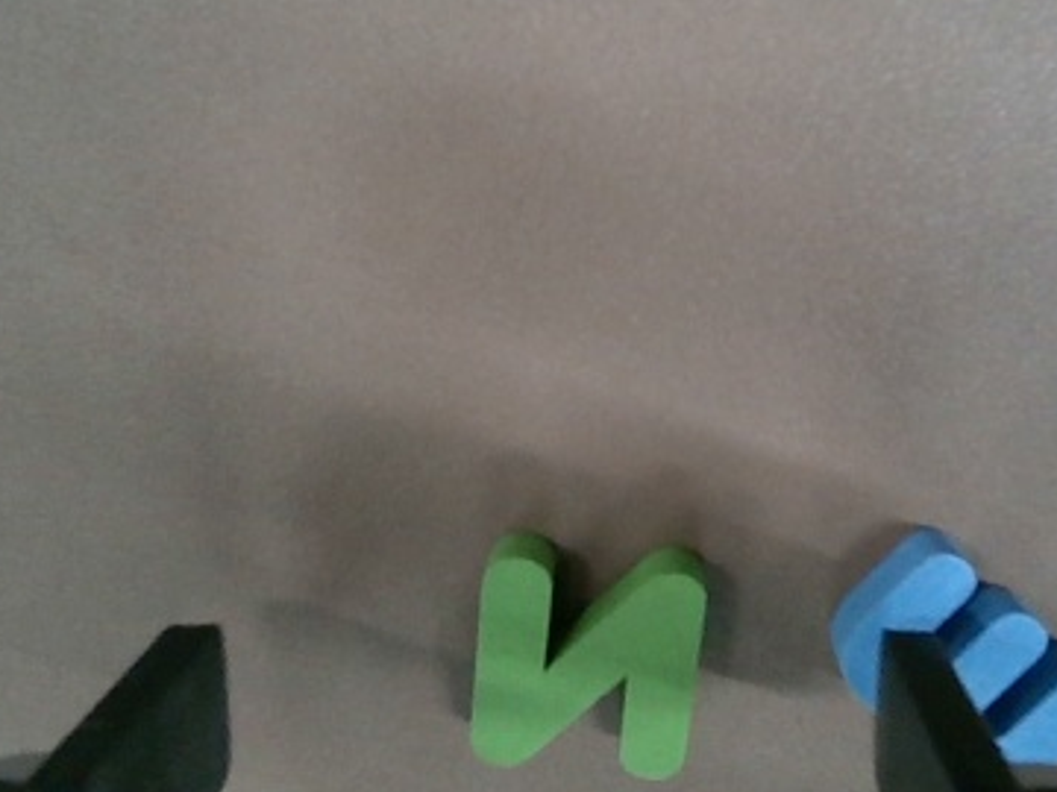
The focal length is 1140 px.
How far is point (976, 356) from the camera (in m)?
0.15
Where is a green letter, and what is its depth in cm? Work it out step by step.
Position in the image: (635, 638)
Opposite edges: (479, 646), (696, 667)
Size in the image = √((696 − 479)² + (667 − 646)²) = 218 px
Actual size ≈ 2.9 cm
Depth = focal length × actual size ÷ size in the image = 1140 × 2.9 ÷ 218 = 15.2 cm
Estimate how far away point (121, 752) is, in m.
0.12
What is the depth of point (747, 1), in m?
0.14
